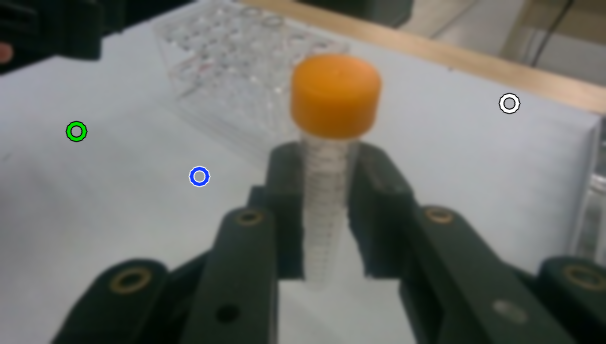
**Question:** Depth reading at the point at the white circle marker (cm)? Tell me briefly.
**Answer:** 31.0 centimeters or so.

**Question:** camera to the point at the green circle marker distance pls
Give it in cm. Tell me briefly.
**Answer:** The point at the green circle marker sits about 29.1 centimeters away.

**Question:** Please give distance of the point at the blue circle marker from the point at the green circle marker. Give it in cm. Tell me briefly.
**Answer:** 14.0 centimeters

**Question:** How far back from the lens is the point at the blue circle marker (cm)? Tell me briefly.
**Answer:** Approximately 25.2 centimeters.

